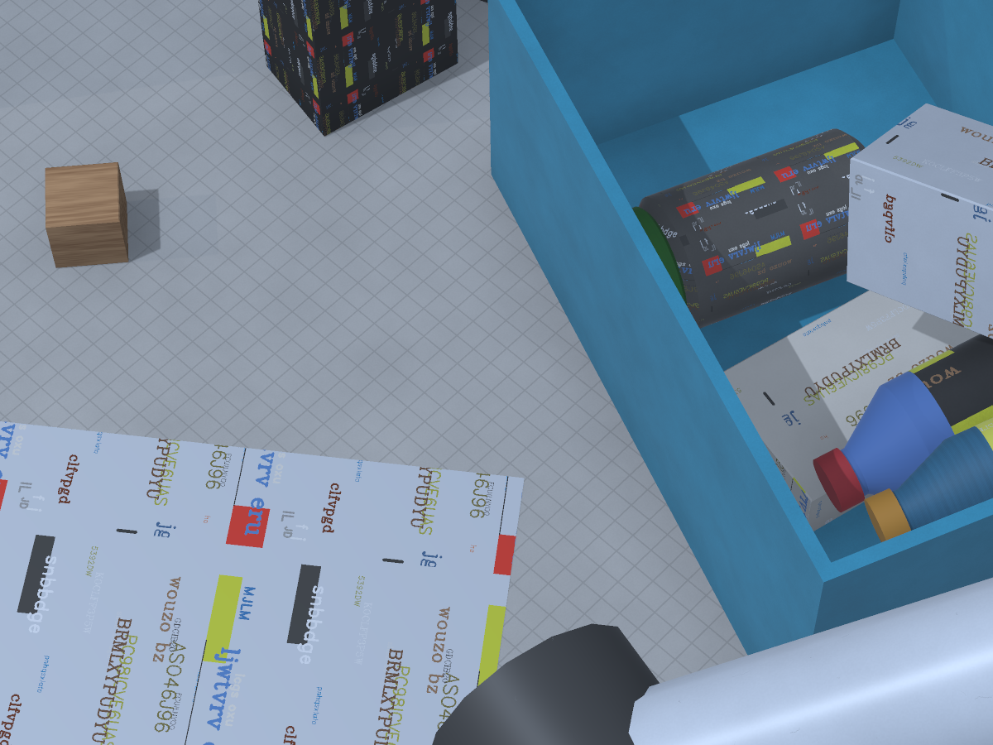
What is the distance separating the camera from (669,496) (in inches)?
56.92

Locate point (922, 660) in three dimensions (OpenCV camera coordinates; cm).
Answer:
(14.3, 9.7, 92.9)

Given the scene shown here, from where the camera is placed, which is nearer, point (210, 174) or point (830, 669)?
point (830, 669)

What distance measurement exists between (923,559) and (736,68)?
1.324 feet

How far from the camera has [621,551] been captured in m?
1.441

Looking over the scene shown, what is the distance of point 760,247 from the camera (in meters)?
1.457

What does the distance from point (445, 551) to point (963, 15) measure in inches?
16.06

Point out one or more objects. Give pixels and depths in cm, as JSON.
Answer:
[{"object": "jar", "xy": [755, 227], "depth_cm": 145.7}]

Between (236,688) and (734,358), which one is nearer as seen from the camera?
(236,688)

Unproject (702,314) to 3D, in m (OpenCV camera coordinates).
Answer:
(0.109, -0.031, 1.464)

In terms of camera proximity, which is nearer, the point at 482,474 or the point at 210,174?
the point at 482,474

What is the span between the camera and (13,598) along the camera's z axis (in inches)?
56.26

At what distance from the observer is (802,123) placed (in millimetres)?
1582

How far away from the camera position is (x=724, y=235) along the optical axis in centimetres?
145.3

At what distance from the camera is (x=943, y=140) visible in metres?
1.368

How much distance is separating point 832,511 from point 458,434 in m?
0.203

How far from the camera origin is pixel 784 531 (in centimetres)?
127.0

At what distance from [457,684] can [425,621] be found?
39mm
